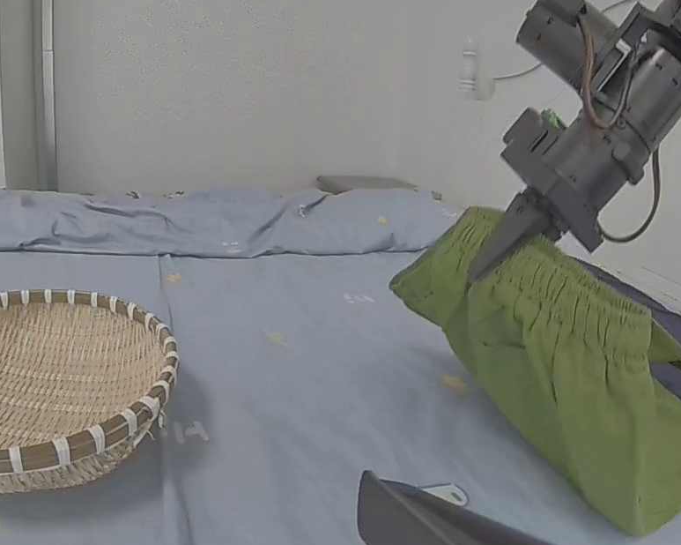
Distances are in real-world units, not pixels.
1. need distance pixel (240, 28) to pixel (60, 481)
Measured point to point, pixel (240, 28) and pixel (60, 481) are 1.865 meters apart.
2. When you look at this picture and think about how far things are from the camera, which would you say is nearer, pixel (60, 481) or pixel (344, 241)?
Of the two, pixel (60, 481) and pixel (344, 241), the one nearest the camera is pixel (60, 481).
3. Does the camera see pixel (540, 520) at a greater distance than pixel (223, 196)? True or false?
false
4. What depth does the camera see pixel (550, 322) at?
Relative to the camera, pixel (550, 322) sits at a depth of 0.395 meters.
